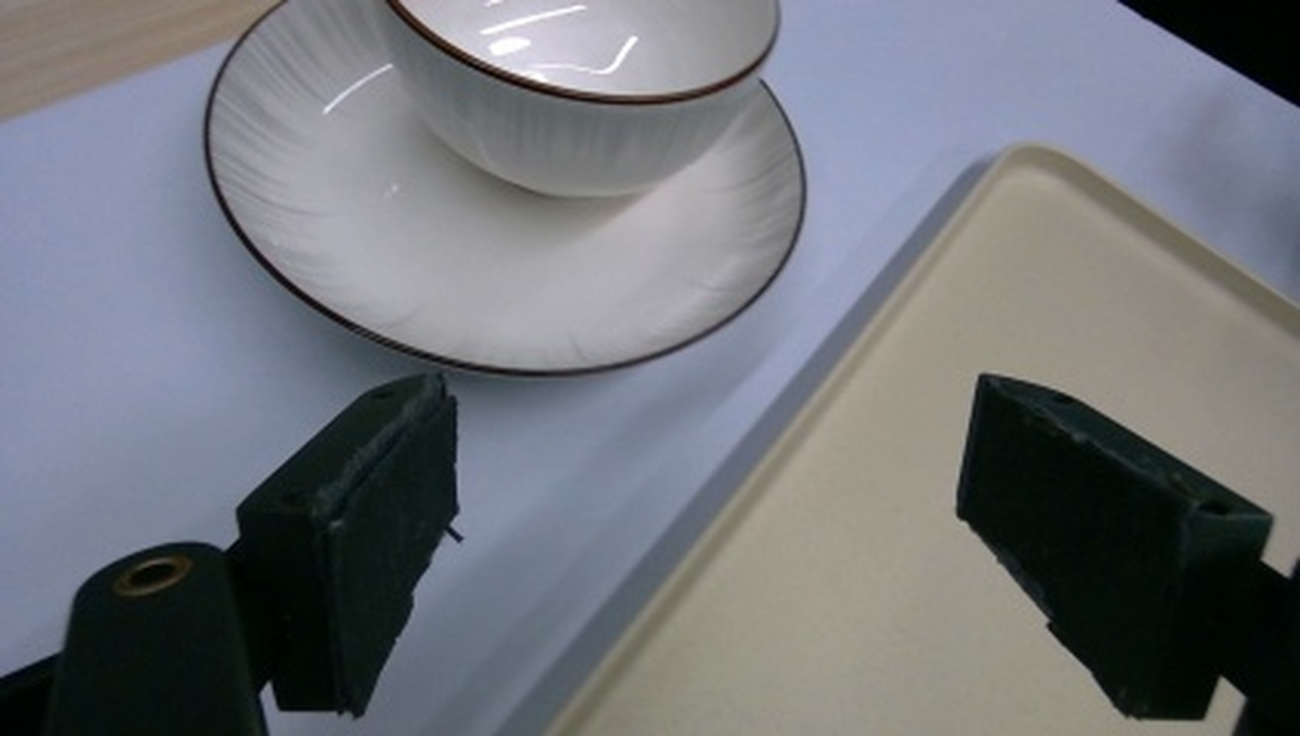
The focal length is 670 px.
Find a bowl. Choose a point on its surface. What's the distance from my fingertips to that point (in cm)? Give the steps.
Where the fingertips would meet: pixel (710, 406), depth: about 11.2 cm
Bowl: pixel (581, 93), depth: about 15.5 cm
Forward = object depth - fingertip depth = 15.5 - 11.2 = 4.3 cm
Right of the fingertips: about -2.6 cm
Down from the fingertips: about -7.1 cm
Straight-line distance = sqrt(forward^2 + right^2 + down^2) = sqrt(4.3^2 + (-2.6)^2 + (-7.1)^2) = 8.7 cm
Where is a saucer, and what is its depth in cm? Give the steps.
Location: (504, 280)
Edges: (207, 139), (783, 263)
Size in pixels = sqrt((783 - 207)^2 + (263 - 139)^2) = 589 px
Actual size: about 16.6 cm
Depth = focal length * actual size / size in pixels = 670 * 16.6 / 589 = 18.9 cm
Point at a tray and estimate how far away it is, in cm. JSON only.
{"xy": [838, 621], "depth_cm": 18.1}
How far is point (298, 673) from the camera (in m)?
0.06
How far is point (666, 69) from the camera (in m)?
0.22
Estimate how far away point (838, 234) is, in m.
0.26
